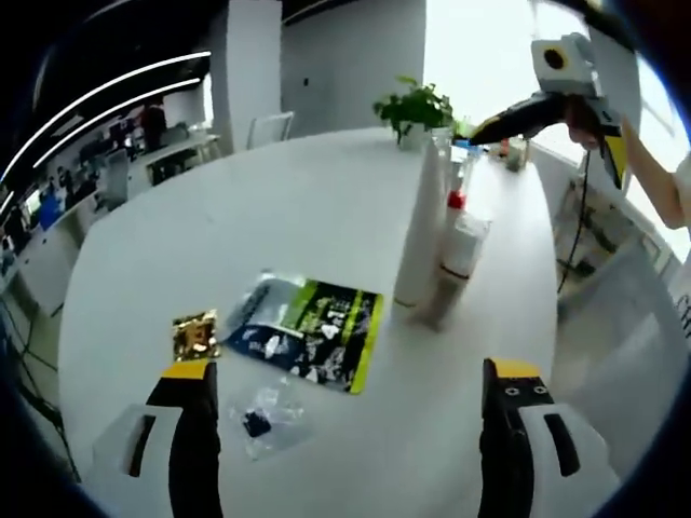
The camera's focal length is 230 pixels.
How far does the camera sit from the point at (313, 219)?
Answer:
15.5 inches
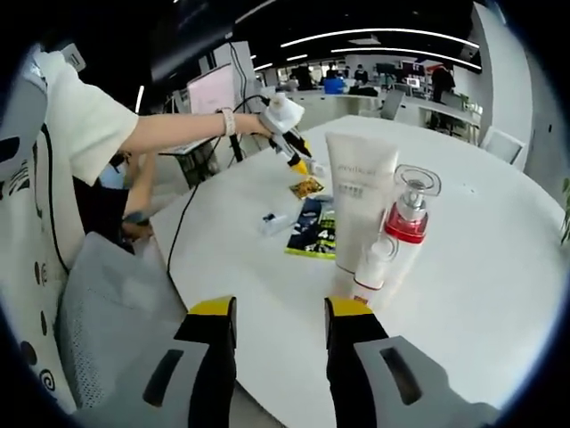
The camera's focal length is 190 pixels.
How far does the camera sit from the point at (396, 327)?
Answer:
6.5 inches
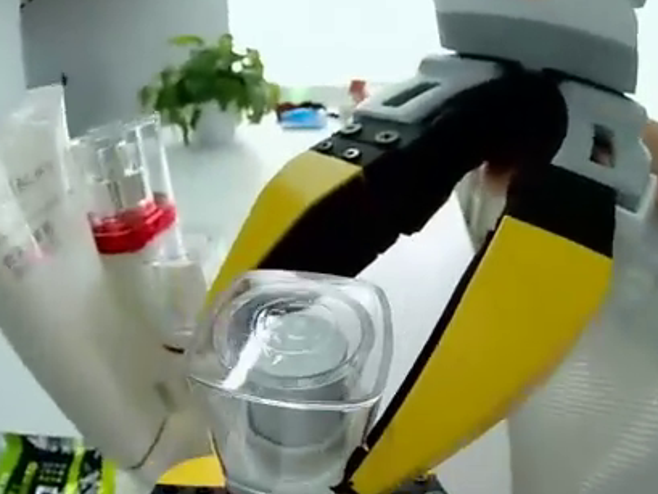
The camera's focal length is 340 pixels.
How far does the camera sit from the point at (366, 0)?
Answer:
71.5 inches
